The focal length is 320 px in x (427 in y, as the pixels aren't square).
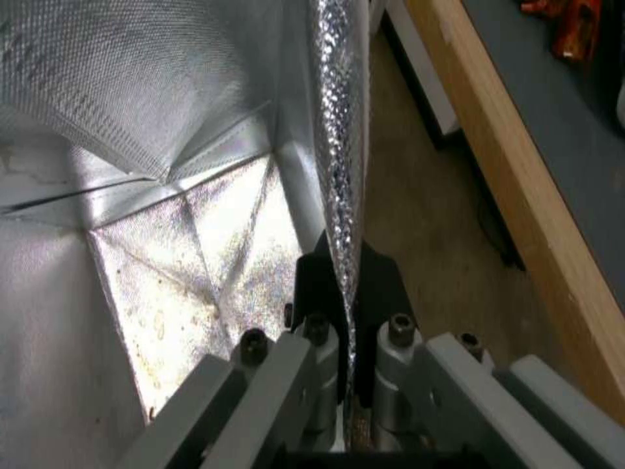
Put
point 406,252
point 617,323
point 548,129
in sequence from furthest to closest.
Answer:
1. point 406,252
2. point 548,129
3. point 617,323

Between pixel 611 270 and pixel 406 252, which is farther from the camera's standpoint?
pixel 406 252

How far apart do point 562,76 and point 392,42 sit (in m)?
1.09

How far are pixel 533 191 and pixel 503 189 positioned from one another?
0.02 metres

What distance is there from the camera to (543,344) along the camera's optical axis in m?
1.00

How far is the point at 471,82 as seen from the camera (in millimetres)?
198

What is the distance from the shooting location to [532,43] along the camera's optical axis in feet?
0.72

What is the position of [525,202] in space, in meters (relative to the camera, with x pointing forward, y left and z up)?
(0.181, -0.123, 0.015)

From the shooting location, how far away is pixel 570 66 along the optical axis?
0.724 ft

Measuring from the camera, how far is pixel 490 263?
40.91 inches

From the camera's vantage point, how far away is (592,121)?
209 mm

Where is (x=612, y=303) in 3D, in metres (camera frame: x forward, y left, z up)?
(0.168, -0.162, -0.028)

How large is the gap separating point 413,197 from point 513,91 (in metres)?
0.87

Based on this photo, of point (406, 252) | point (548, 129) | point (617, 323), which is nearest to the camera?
point (617, 323)

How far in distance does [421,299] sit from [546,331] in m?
0.45

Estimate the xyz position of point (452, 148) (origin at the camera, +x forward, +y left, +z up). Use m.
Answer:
(1.137, -0.504, 0.237)

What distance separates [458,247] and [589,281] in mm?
921

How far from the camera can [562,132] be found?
0.654 feet

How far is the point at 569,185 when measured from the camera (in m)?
0.19

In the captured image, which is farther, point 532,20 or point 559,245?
point 532,20

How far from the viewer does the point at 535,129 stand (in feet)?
0.64

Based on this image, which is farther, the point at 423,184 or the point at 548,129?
the point at 423,184

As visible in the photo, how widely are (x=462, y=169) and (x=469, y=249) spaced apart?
0.23 metres
